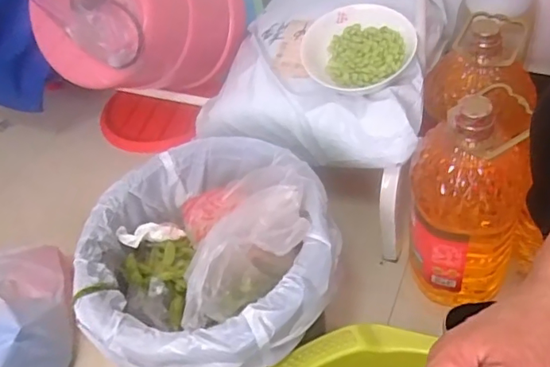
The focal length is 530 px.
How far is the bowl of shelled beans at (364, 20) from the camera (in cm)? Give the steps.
Opposite edges: (299, 48), (417, 48)
Actual span ≈ 18.3 cm
Span in pixels = 417 − 299 = 118 px
Distance = focal length × actual span / span in pixels = 530 × 18.3 / 118 = 82.2 cm
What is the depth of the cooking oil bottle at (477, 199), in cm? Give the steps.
Opposite edges: (470, 94), (470, 302)
Actual span ≈ 27.9 cm
Span in pixels = 302 − 94 = 208 px
Distance = focal length × actual span / span in pixels = 530 × 27.9 / 208 = 71.1 cm
